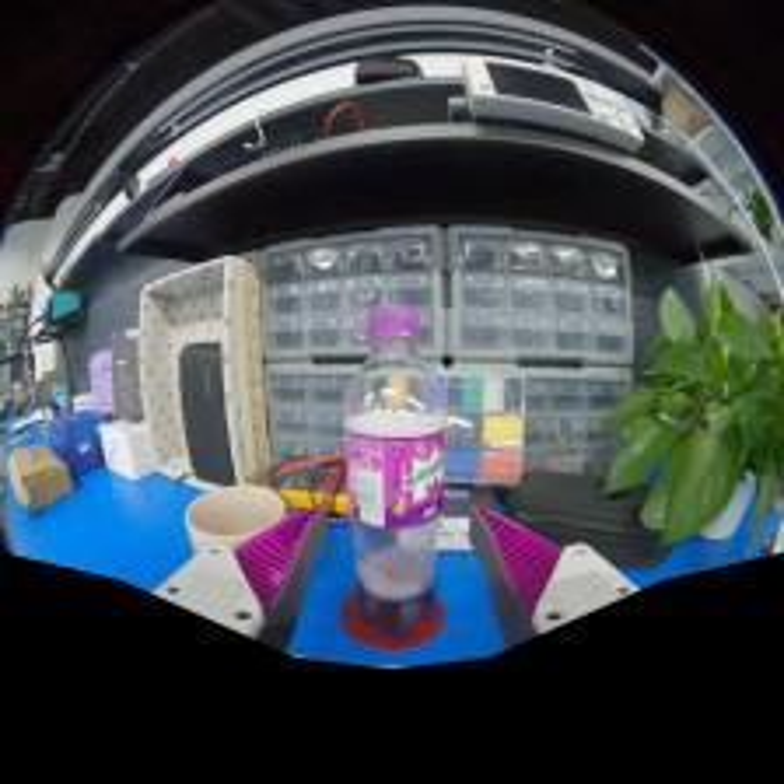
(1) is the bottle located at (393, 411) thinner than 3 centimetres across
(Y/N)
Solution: N
